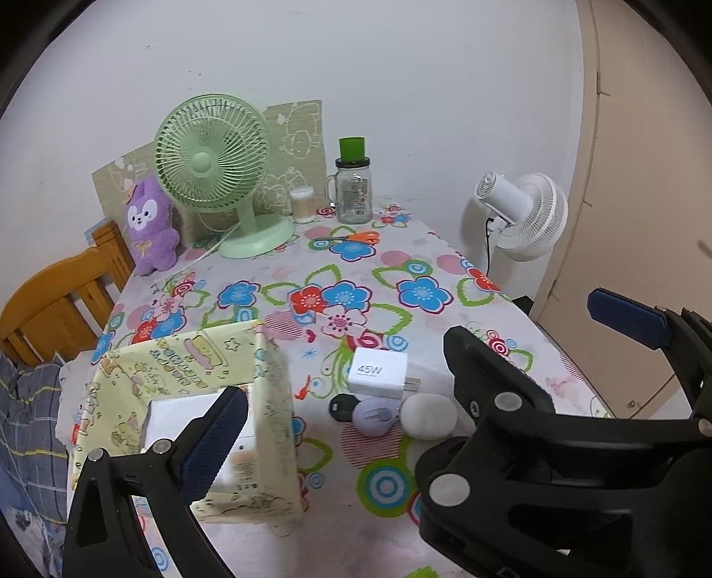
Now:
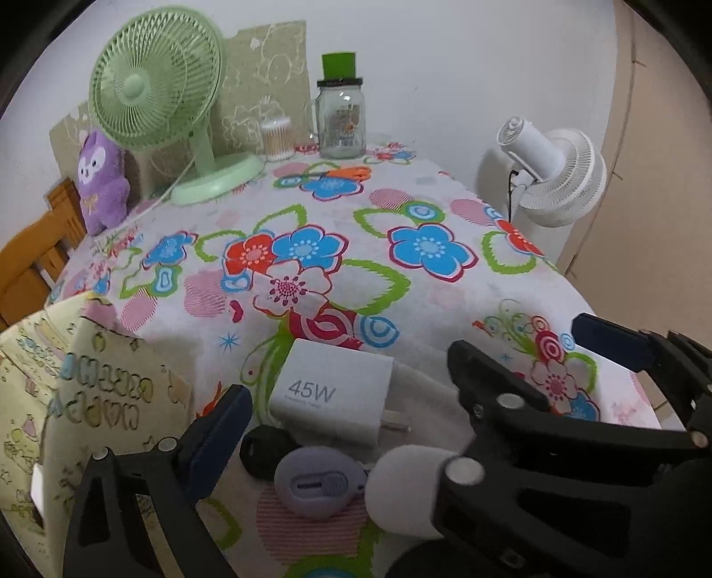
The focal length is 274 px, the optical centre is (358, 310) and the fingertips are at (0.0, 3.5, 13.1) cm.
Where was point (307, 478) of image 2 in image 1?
[371, 413]
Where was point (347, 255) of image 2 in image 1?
[373, 301]
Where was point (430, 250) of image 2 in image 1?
[423, 295]
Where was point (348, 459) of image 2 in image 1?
[390, 402]
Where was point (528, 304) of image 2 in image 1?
[485, 323]
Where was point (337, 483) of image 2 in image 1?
[386, 414]
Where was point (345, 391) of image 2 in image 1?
[386, 368]
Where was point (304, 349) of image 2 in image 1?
[362, 351]
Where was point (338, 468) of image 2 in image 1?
[386, 406]
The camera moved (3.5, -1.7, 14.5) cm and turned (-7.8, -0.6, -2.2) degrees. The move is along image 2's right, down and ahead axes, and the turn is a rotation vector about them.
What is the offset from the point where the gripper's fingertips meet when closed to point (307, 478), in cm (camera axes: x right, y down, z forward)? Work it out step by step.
Match in image 1: (371, 413)
Lens distortion: too large to triangulate
Estimated depth ≈ 11.1 cm
Right of the camera ≈ -2.4 cm
Down from the camera ≈ 8.0 cm
From the fingertips = (right, down, depth) − fingertips = (-2.4, 8.0, 11.1) − (0.0, 3.5, 13.1) = (-2.4, 4.5, -2.0) cm
Between the fingers? no
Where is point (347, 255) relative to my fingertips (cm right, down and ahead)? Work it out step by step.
Match in image 1: (373, 301)
Lens distortion: small
With the camera's turn undone = (373, 301) rotated by (7.8, 0.6, 2.2) degrees = (377, 264)
Shift in x = 377 − 347 = 30 px
Pixels from centre = 377 − 358 = 19 px
Depth = (focal length × move right − pixels from centre × move ahead) / shift = (274 × 3.5 − 19 × 14.5) / 30 = (959 − 275.5) / 30 = 683.5 / 30 = 22.8 cm
Right of the camera = (x − centre x) × depth / focal length = (347 − 358) × 22.8 / 274 = -0.9 cm
Down from the camera = (y − centre y) × depth / focal length = (255 − 310) × 22.8 / 274 = -4.6 cm
From the fingertips = (right, down, depth) − fingertips = (-0.9, -4.6, 22.8) − (0.0, 3.5, 13.1) = (-0.9, -8.1, 9.7) cm
Between the fingers? no
